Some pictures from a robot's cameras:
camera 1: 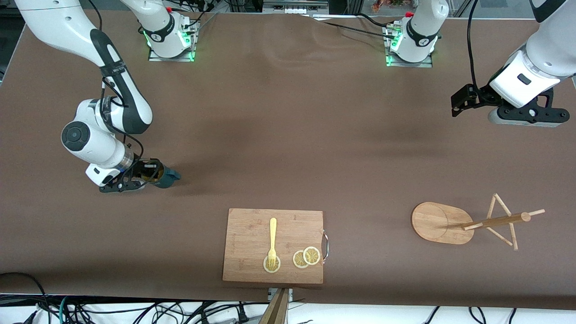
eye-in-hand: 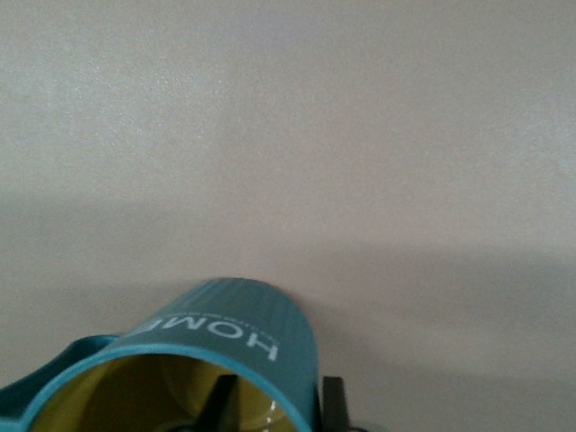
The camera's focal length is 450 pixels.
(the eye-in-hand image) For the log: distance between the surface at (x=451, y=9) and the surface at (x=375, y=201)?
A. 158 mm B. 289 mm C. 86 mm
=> C.
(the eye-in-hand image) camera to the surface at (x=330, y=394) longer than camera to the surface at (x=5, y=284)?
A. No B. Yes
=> A.
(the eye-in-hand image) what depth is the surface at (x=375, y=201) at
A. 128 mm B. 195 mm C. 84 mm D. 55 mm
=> B.
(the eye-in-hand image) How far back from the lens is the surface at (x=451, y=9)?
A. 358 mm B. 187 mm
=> B.
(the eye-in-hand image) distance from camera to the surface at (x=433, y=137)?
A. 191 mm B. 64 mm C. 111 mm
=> A.
